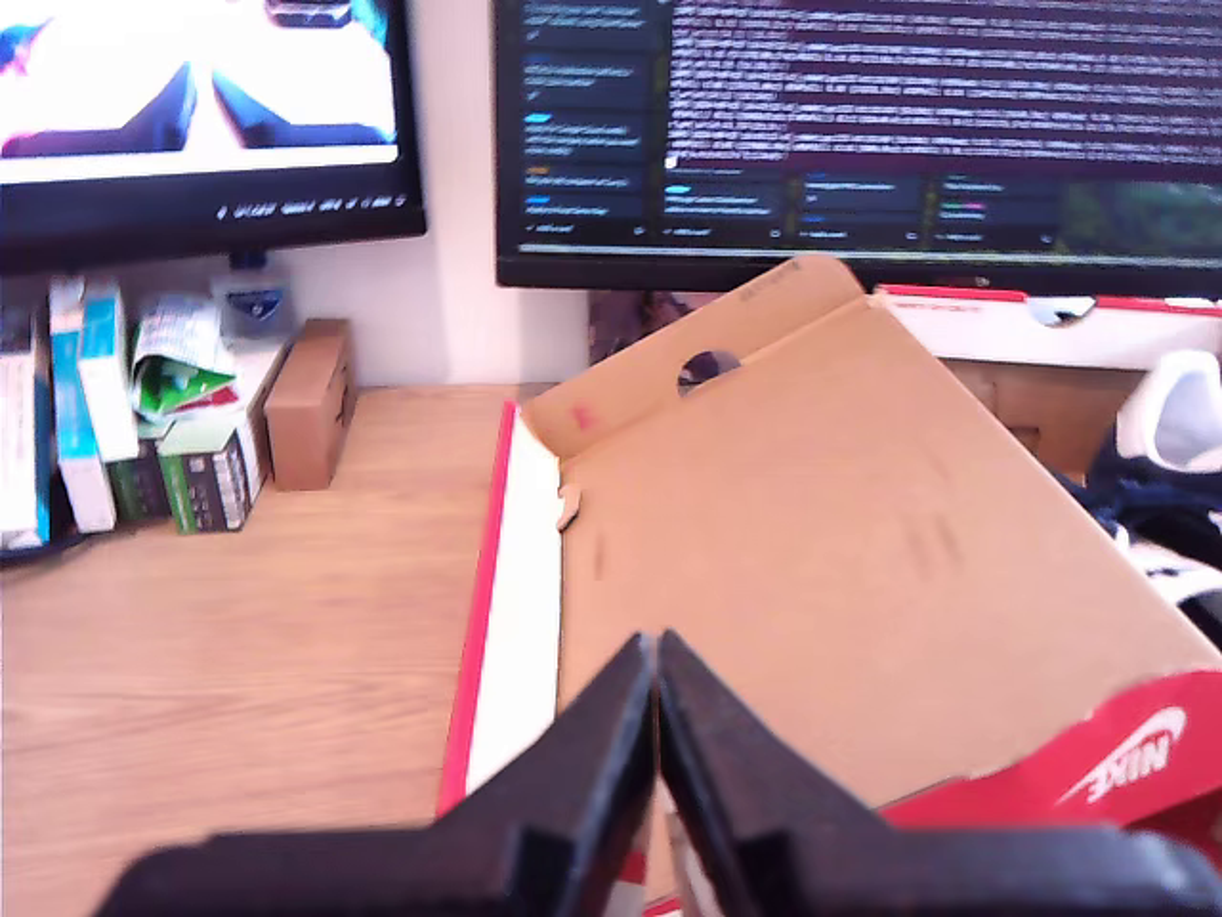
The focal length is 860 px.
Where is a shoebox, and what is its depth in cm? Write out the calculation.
Pixel: (825, 514)
Edge pixels: (487, 529), (1111, 546)
Apparent span = sqrt((1111 - 487)**2 + (546 - 529)**2) = 624 px
Real span ~ 24.0 cm
Depth = focal length * real span / apparent span = 860 * 24.0 / 624 = 33.1 cm
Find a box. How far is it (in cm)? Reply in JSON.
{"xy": [312, 402], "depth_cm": 48.8}
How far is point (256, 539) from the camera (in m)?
0.457
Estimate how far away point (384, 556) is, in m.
0.448
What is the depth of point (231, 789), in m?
0.315
